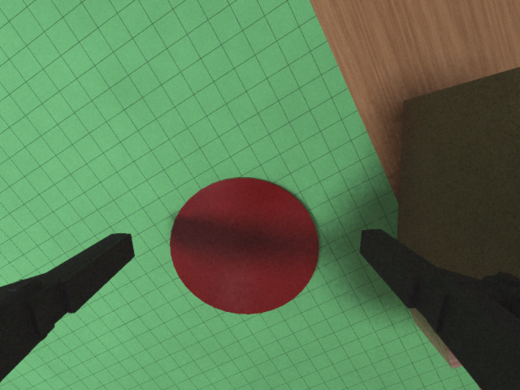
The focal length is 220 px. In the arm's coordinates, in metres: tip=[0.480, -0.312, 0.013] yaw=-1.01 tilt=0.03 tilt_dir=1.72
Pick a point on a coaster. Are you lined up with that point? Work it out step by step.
Coaster: pixel (244, 245)
Where the gripper would land: (250, 221)
Error right in the picture ≈ -0.004 m
Error up in the picture ≈ -0.016 m
Picture right, in the arm's axes = (cos(yaw), sin(yaw)) = (cos(-1.01), sin(-1.01)) = (0.532, -0.847)
Picture up, in the arm's axes = (-sin(yaw), cos(yaw)) = (0.847, 0.532)
Move = error right · picture right + error up · picture up = -0.004 · (0.532, -0.847) + (-0.016) · (0.847, 0.532) = (-0.016, -0.005) m
Target = tip + move = (0.480, -0.312) + (-0.016, -0.005) = (0.464, -0.317) m
Length of the move = √((-0.016)² + (-0.005)²) = 0.017 m
Lined up (within 0.02 m)? 0.017 < 0.02, so yes
